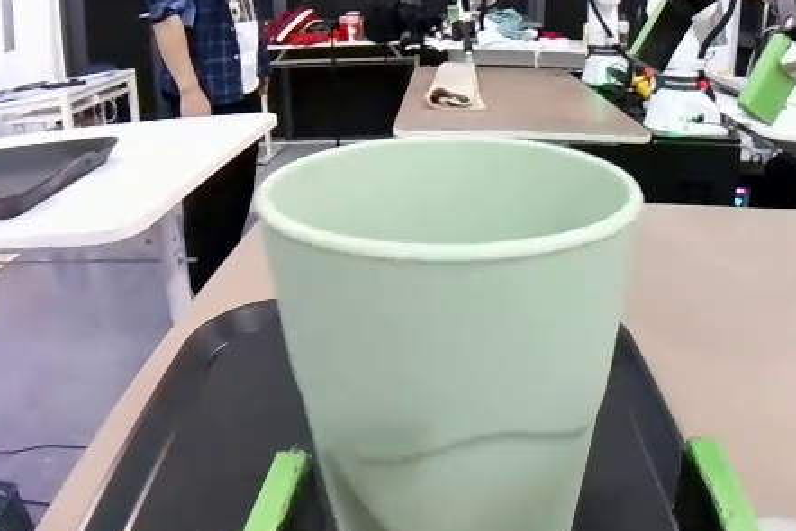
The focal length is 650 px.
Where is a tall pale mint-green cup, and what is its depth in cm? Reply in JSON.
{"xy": [452, 270], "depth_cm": 11.3}
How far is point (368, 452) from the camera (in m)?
0.139
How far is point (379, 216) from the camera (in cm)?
17.6
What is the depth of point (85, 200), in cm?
66.9
